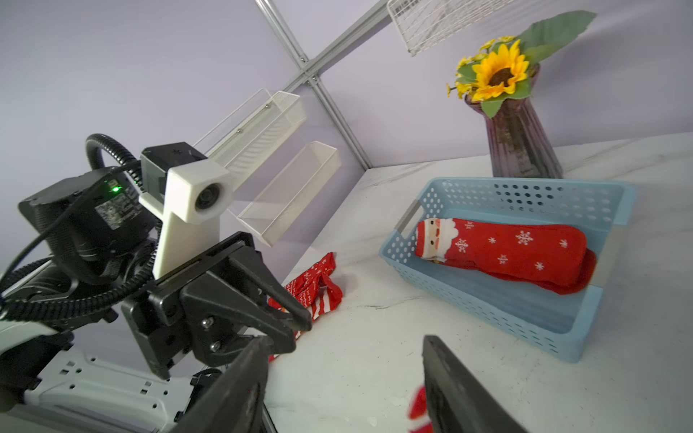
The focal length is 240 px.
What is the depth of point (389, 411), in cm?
35.6
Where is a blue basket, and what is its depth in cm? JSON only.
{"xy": [549, 319], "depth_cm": 31.7}
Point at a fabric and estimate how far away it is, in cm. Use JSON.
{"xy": [545, 256], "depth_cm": 34.9}
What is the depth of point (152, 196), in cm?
15.6
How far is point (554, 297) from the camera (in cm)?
32.9
